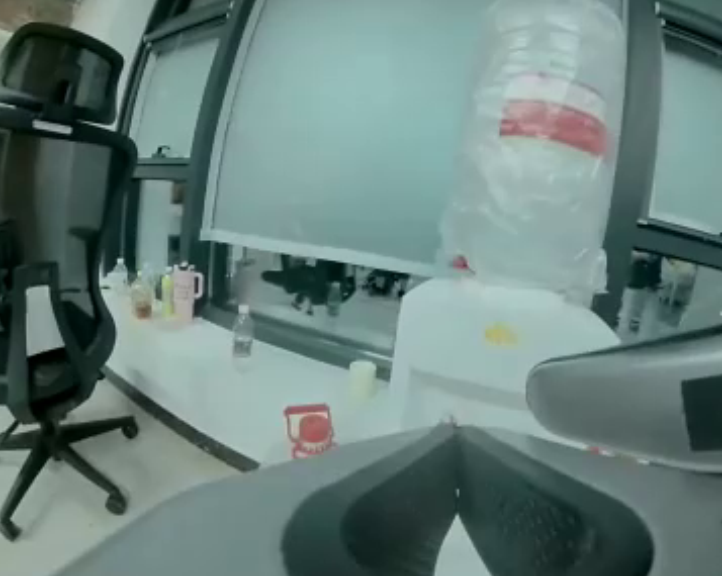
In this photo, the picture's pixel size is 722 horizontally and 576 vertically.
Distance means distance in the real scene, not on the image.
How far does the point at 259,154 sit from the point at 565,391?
1.43 m

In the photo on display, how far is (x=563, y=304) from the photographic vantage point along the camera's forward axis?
0.36 meters

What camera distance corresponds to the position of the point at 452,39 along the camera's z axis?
0.88m

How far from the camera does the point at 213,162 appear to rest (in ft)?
4.45

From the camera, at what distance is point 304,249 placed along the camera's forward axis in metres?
1.24

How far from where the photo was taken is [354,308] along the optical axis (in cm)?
122.3

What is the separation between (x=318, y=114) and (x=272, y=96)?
0.28 m

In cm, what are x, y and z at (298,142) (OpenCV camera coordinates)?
(-27.1, -57.5, 119.0)

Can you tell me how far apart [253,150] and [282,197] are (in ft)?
0.88

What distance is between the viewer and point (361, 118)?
106.4 centimetres

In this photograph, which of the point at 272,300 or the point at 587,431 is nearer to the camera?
the point at 587,431

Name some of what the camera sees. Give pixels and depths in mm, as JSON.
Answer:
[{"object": "cup", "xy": [363, 374], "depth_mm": 975}]

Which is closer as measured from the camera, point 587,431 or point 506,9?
point 587,431

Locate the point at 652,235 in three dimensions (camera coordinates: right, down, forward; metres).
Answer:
(0.858, -0.160, 0.635)

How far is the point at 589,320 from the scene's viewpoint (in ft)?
1.05

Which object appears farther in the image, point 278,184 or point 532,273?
point 278,184

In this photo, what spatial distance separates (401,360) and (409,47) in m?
1.13

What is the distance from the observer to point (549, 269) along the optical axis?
374 millimetres
